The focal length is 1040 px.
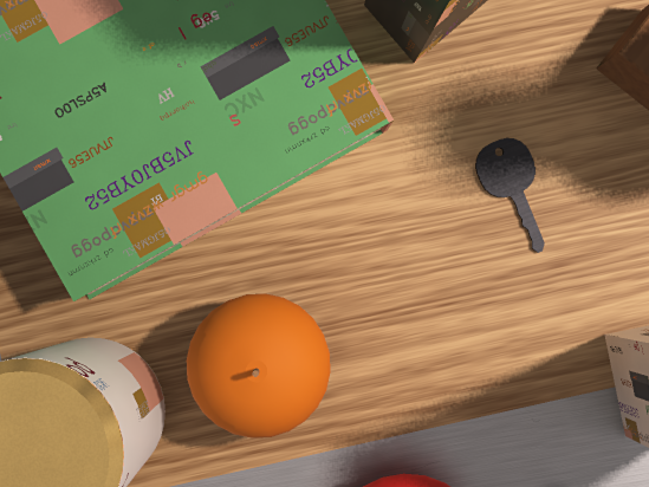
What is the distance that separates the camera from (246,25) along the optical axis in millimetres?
440

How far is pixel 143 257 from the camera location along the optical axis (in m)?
0.44

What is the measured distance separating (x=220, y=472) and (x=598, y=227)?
0.671 ft

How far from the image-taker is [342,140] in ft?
1.44

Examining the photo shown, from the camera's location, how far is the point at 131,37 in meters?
0.44

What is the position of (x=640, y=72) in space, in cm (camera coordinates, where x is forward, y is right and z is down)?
(44.7, 13.5, -7.3)

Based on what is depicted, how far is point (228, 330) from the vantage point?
420 mm

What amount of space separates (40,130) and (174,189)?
61mm

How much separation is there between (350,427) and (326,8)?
0.607ft

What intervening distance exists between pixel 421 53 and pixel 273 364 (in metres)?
0.15

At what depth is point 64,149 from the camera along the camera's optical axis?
0.44 metres

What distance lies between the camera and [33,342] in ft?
1.53

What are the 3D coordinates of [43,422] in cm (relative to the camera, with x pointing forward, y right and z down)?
(34.6, -9.3, 6.0)

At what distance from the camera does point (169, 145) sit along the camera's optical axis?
0.44 metres
